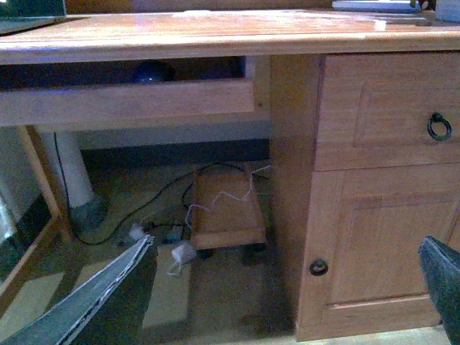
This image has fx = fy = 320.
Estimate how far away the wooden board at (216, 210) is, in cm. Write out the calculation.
Real size ≈ 21.7 cm
Edge pixels: (192, 213), (258, 206)
Size in the image = √((258 - 192)² + (213 - 206)²) = 66 px
Depth = focal length × real size / size in the image = 320 × 21.7 / 66 = 105.2 cm
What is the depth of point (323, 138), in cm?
51.9
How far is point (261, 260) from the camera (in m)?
1.04
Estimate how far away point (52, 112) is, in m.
0.42
